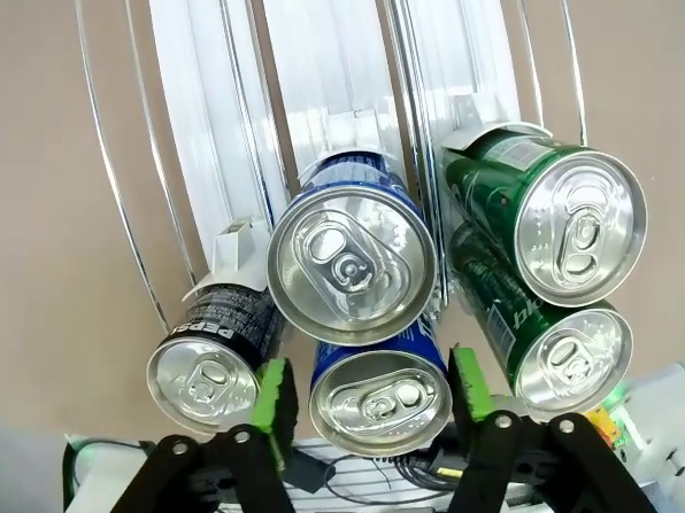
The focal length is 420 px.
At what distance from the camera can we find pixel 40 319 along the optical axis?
0.998 feet

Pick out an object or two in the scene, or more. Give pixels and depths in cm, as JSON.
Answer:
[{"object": "blue can", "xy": [379, 399], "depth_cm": 13.8}]

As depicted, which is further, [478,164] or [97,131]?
[97,131]

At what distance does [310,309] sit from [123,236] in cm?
21.1

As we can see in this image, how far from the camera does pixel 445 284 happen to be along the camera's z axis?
269 mm

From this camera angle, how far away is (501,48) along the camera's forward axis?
8.49 inches

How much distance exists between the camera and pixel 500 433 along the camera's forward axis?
9.6 centimetres

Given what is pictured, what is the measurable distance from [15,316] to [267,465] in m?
0.361

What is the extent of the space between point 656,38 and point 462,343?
10.77 inches

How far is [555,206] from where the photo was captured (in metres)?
0.113

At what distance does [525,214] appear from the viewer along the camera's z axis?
11.4 centimetres

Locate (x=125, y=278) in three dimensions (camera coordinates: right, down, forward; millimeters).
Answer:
(-163, 16, 285)

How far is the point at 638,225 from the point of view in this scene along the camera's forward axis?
0.114 metres

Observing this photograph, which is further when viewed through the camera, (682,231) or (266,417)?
(682,231)

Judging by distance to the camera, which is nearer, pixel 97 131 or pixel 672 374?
pixel 97 131

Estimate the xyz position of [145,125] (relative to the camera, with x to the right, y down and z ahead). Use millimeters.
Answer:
(-129, -86, 243)

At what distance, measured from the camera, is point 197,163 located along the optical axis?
0.245m

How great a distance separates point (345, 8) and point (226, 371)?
20.2cm
